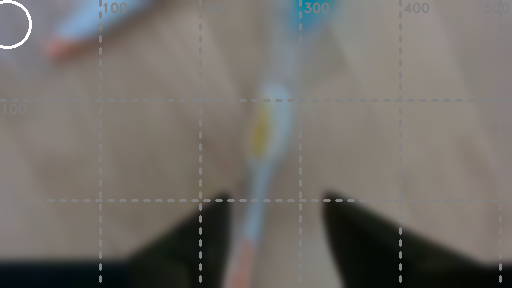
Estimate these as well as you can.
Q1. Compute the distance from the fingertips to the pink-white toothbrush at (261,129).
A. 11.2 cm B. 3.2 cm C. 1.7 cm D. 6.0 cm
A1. B. 3.2 cm

